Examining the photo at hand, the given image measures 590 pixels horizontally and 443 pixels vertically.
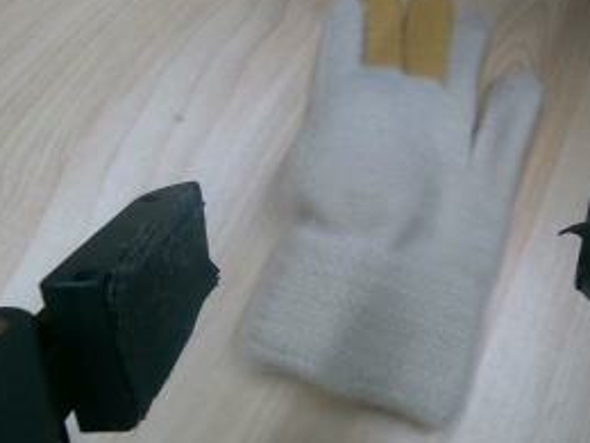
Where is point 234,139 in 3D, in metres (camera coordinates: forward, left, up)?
(0.210, 0.024, 0.034)

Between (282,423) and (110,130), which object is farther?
(110,130)

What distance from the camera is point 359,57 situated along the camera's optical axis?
230mm

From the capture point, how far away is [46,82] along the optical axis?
0.719ft

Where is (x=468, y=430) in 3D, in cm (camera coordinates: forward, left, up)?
(16.5, -6.0, -7.3)

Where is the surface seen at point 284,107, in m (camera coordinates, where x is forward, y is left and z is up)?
(0.218, 0.004, 0.050)

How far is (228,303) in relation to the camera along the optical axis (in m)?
0.182

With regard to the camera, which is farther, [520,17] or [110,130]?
[520,17]

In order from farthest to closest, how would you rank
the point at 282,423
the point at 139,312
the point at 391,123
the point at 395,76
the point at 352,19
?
the point at 352,19 > the point at 395,76 > the point at 391,123 > the point at 282,423 > the point at 139,312

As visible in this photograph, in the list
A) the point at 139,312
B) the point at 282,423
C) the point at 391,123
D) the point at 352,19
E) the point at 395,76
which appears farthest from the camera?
the point at 352,19

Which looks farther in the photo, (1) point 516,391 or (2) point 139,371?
(1) point 516,391

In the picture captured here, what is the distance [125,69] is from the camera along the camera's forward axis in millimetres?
224

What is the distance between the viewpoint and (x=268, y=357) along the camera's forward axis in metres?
0.161

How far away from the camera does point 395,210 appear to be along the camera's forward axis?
173 millimetres

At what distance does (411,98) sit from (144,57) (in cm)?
11.9

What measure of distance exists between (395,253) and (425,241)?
14mm

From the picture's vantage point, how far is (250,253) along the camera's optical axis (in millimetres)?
190

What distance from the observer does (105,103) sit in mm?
216

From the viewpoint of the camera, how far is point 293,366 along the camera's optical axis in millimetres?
160

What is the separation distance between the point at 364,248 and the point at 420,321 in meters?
0.031

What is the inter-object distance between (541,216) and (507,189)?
2.0 centimetres

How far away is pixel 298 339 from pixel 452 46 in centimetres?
15.3

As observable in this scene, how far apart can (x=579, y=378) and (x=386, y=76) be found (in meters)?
0.144
